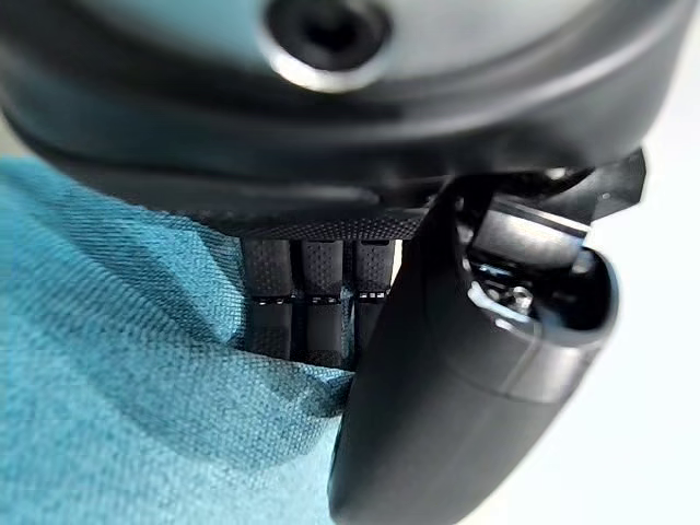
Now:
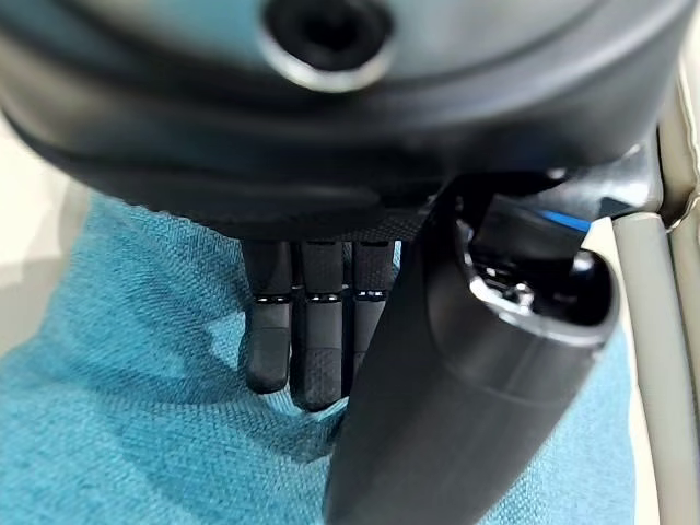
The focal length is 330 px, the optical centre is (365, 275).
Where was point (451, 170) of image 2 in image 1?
on the gripper
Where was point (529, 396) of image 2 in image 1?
on the gripper
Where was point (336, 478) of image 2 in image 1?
on the gripper
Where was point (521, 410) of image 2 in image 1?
on the gripper
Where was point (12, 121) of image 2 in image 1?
on the gripper
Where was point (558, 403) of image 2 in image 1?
on the gripper
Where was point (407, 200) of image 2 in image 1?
on the gripper
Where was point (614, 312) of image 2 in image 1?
on the gripper
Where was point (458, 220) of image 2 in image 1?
on the gripper
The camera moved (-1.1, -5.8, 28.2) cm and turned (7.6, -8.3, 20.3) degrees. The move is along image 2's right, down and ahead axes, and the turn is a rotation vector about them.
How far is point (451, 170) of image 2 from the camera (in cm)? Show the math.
Match in image 1: it moves with the camera, so can't triangulate
Depth ≈ 5.5 cm
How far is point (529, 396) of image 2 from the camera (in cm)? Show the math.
Match in image 1: it moves with the camera, so can't triangulate
Depth ≈ 5.3 cm
